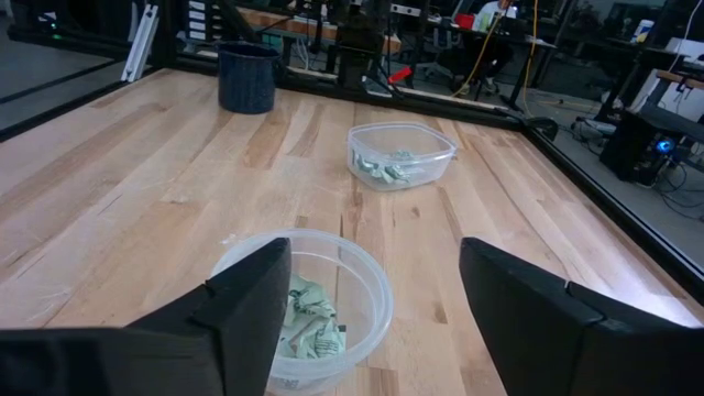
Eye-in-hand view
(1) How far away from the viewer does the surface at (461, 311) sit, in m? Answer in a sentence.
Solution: Looking through the camera, the surface at (461, 311) is about 0.285 m away.
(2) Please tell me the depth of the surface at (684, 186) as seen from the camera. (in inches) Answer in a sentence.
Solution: The z-distance from the camera to the surface at (684, 186) is 117.5 in.
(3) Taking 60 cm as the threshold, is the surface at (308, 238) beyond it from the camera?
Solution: no
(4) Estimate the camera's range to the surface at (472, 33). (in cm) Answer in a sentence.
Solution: In this image, the depth of the surface at (472, 33) is roughly 349.1 cm.
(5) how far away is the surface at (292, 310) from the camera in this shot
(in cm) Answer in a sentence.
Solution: The depth of the surface at (292, 310) is 23.6 cm.
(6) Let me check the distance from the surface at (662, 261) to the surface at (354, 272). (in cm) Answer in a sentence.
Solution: From the surface at (662, 261) to the surface at (354, 272) it is 37.6 cm.
